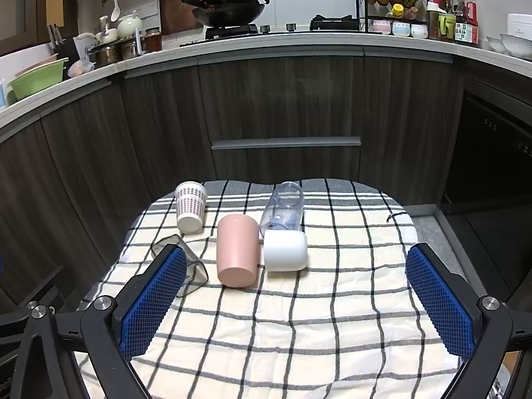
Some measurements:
Query: How far is the pink cup at (x=238, y=231) from me, looking through this camera? Answer in cm. Just the number.
Result: 40.7
Query: How wide must the gripper open to fit around the pink cup at (x=238, y=231)? Answer in cm. Just the number.
Result: 6.7
Query: What's the distance between the dishwasher at (x=516, y=162) and the pink cup at (x=238, y=231)? Answer in cm. Just the number.
Result: 73.9
